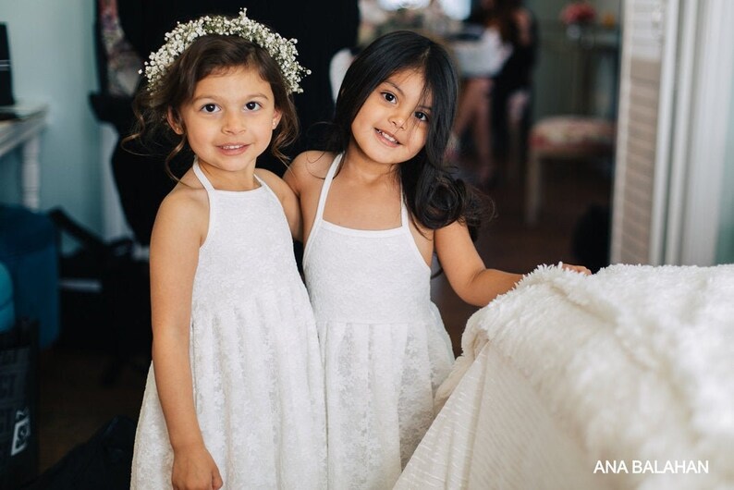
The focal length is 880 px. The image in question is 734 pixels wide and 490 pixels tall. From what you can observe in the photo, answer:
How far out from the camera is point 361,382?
1.53 m

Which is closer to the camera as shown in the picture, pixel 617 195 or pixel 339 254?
pixel 339 254

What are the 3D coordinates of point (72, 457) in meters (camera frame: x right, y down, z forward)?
(-0.62, 0.45, 1.85)

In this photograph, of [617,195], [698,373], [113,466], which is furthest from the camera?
[617,195]

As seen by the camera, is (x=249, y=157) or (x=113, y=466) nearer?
(x=249, y=157)

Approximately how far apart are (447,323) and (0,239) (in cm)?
160

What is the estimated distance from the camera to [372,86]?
1477mm

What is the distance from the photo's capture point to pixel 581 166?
23.3ft

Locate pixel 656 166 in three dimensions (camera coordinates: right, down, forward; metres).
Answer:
(1.03, -0.28, 3.12)

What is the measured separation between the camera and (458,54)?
6.68m

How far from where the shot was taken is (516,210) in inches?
217

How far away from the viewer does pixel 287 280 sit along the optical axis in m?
1.44

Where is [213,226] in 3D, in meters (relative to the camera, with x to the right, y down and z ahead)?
(-0.24, -0.03, 1.35)

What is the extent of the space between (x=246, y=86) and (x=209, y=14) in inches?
18.2

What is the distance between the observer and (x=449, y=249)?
156 centimetres

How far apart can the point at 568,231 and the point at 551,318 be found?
389cm

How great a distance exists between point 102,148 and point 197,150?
6.21 ft

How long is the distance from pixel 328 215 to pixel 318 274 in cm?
10

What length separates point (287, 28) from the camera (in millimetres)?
1775

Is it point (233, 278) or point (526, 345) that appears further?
point (233, 278)

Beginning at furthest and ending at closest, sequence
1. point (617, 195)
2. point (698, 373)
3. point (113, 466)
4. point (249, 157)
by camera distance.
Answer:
point (617, 195)
point (113, 466)
point (249, 157)
point (698, 373)

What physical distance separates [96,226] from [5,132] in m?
0.90

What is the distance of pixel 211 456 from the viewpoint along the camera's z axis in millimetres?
1355
